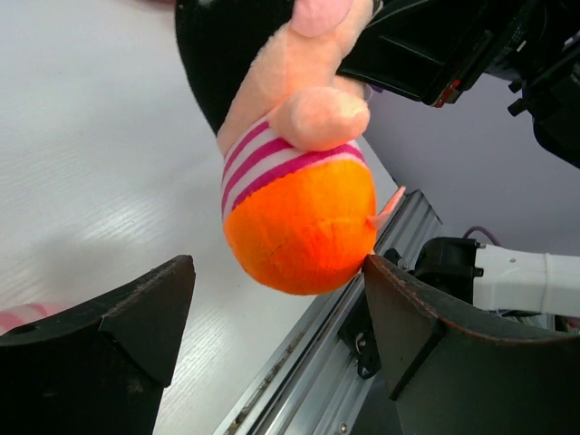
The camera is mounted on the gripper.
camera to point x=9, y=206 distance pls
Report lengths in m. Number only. 0.271
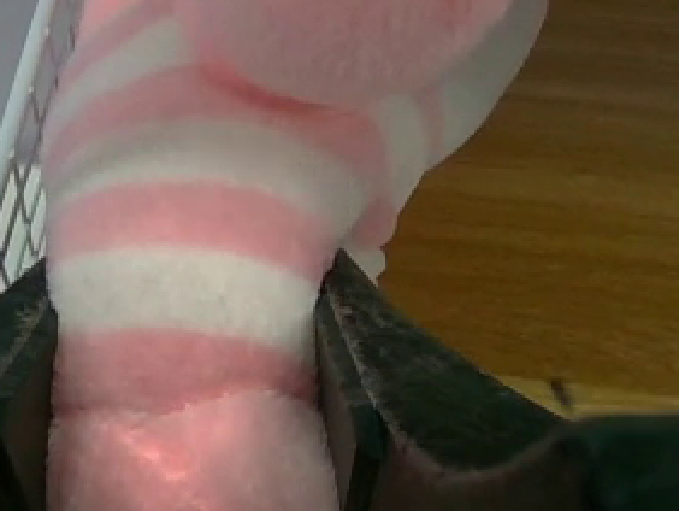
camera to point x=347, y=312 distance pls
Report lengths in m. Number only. 0.108
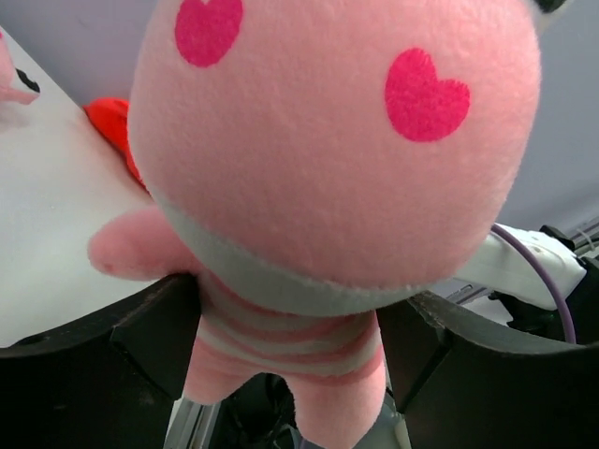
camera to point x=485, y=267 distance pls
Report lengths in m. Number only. 0.321
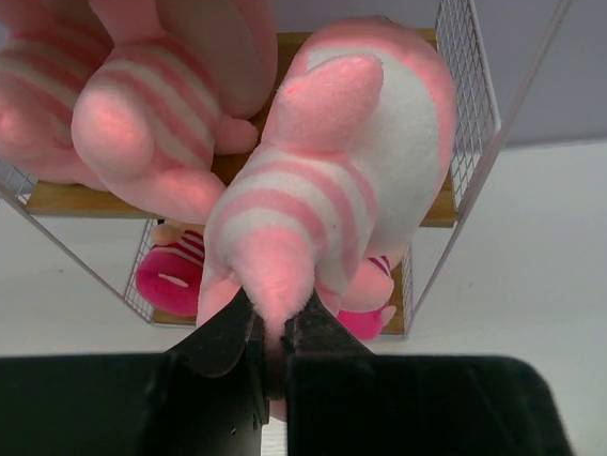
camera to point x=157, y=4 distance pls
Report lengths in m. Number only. 0.216
